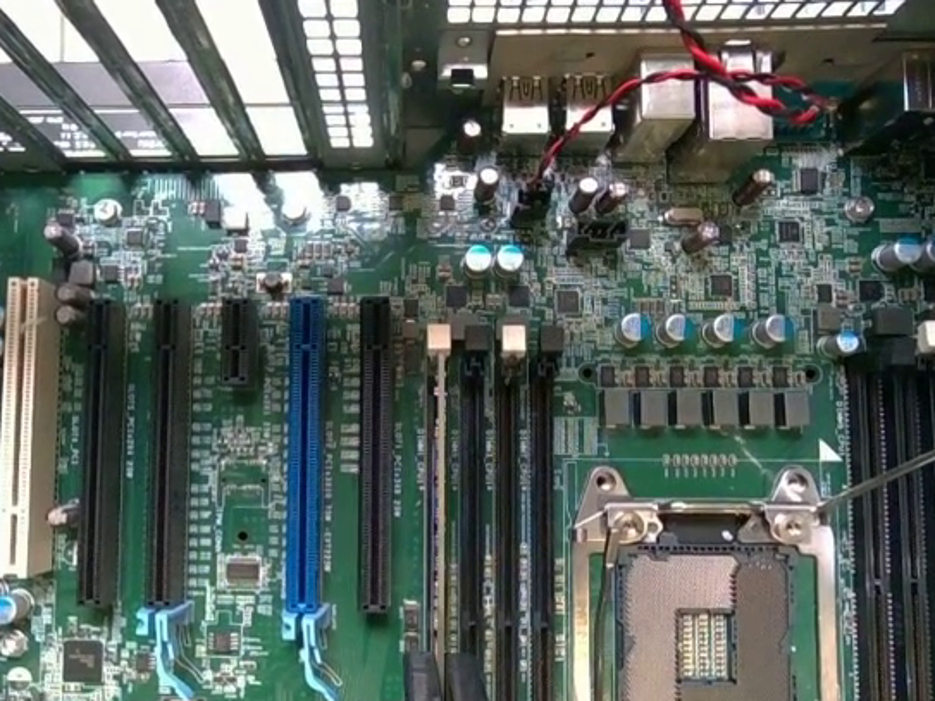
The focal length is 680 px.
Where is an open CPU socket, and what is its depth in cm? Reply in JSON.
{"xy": [699, 639], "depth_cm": 19.5}
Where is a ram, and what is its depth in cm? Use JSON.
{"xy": [436, 517], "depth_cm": 19.9}
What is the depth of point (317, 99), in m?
0.170
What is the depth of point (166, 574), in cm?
19.5
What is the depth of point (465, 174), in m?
0.208
